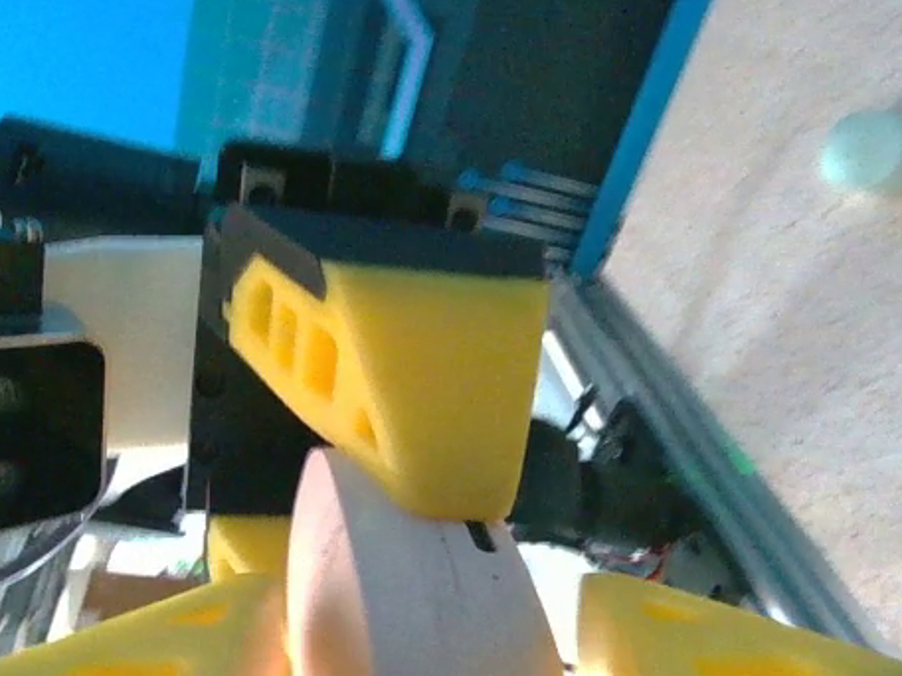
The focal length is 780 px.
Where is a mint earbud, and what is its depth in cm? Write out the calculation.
Pixel: (879, 153)
Edges: (878, 193), (885, 108)
Apparent size = sqrt((885 - 878)^2 + (193 - 108)^2) = 85 px
Actual size: about 4.4 cm
Depth = focal length * actual size / apparent size = 780 * 4.4 / 85 = 40.4 cm
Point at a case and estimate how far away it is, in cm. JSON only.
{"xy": [416, 613], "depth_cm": 8.5}
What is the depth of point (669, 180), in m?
0.641
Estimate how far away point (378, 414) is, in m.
0.099
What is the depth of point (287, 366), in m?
0.123
